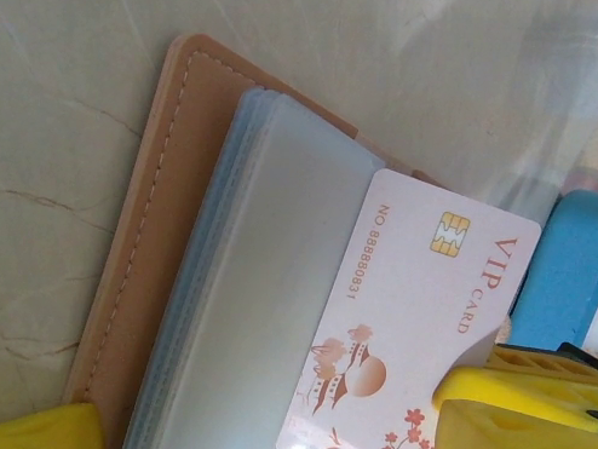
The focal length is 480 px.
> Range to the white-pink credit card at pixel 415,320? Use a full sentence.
The picture puts the white-pink credit card at pixel 415,320 at a depth of 0.137 metres.
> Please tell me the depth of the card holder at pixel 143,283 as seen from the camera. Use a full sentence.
From the viewpoint of this photo, the card holder at pixel 143,283 is 0.089 metres away.
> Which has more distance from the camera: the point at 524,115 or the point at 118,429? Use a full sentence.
Given the point at 118,429 and the point at 524,115, the farther one from the lens is the point at 524,115.
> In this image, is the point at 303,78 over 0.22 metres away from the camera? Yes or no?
no
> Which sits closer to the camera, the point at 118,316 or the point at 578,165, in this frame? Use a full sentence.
Of the point at 118,316 and the point at 578,165, the camera is closer to the point at 118,316.
